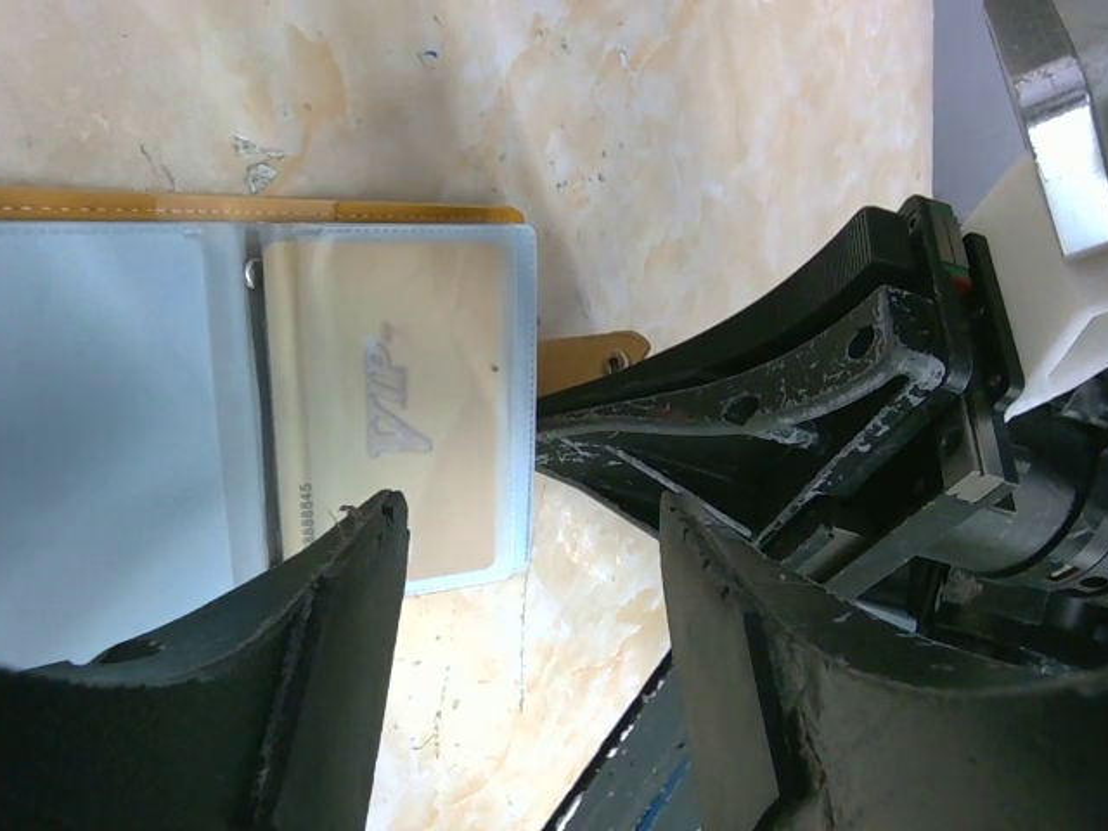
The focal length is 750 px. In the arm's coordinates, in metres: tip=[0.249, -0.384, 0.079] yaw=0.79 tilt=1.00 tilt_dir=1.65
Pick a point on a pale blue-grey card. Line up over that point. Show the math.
Pale blue-grey card: pixel (45, 399)
Where the gripper would land: (394, 471)
Error right in the picture ≈ -0.068 m
Error up in the picture ≈ 0.024 m
Picture right, in the arm's axes = (cos(yaw), sin(yaw)) = (cos(0.79), sin(0.79)) = (0.704, 0.710)
Picture up, in the arm's axes = (-sin(yaw), cos(yaw)) = (-0.710, 0.704)
Move = error right · picture right + error up · picture up = -0.068 · (0.704, 0.710) + 0.024 · (-0.710, 0.704) = (-0.065, -0.031) m
Goal = tip + move = (0.249, -0.384) + (-0.065, -0.031) = (0.184, -0.415) m
Length of the move = √((-0.065)² + (-0.031)²) = 0.072 m
Lined up to begin with (within 0.02 m)? 0.072 ≥ 0.02, so no
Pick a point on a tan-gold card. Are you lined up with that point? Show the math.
Tan-gold card: pixel (392, 416)
Where the gripper would land: (394, 471)
Error right in the picture ≈ 0.001 m
Error up in the picture ≈ 0.013 m
Picture right, in the arm's axes = (cos(yaw), sin(yaw)) = (cos(0.79), sin(0.79)) = (0.704, 0.710)
Picture up, in the arm's axes = (-sin(yaw), cos(yaw)) = (-0.710, 0.704)
Move = error right · picture right + error up · picture up = 0.001 · (0.704, 0.710) + 0.013 · (-0.710, 0.704) = (-0.009, 0.010) m
Goal = tip + move = (0.249, -0.384) + (-0.009, 0.010) = (0.240, -0.374) m
Length of the move = √((-0.009)² + 0.010²) = 0.013 m
Lined up (within 0.02 m)? 0.013 < 0.02, so yes
